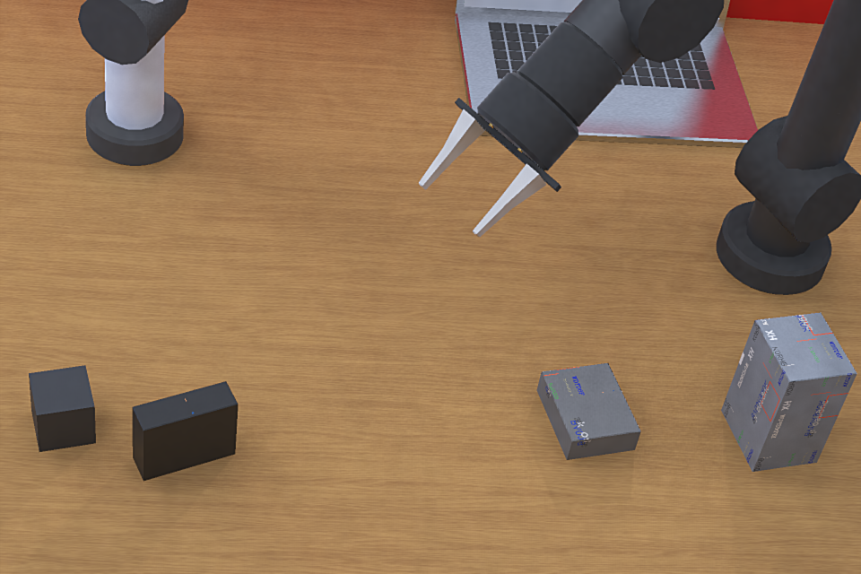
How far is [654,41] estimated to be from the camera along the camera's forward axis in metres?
1.36

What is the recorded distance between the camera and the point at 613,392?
1525 millimetres

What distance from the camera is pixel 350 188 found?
1.73 meters

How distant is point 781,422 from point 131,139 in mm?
727

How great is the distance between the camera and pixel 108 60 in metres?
1.65

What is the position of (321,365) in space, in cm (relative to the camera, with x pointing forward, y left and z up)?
(154.3, 10.4, -7.5)

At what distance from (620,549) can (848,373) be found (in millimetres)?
258

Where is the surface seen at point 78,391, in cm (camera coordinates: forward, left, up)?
(141.7, 31.0, -9.2)

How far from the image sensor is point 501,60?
1909 mm

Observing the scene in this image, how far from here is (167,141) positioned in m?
1.71

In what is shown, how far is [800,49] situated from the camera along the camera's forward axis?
2.02 m

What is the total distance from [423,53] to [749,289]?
49.8 centimetres

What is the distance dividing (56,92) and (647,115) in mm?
671

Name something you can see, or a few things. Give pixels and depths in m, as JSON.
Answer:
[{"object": "block", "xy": [62, 408], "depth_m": 1.401}]

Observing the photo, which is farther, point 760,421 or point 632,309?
point 632,309

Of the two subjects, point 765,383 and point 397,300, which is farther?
point 397,300

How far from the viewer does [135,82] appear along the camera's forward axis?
1.66 m

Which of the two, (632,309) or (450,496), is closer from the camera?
(450,496)
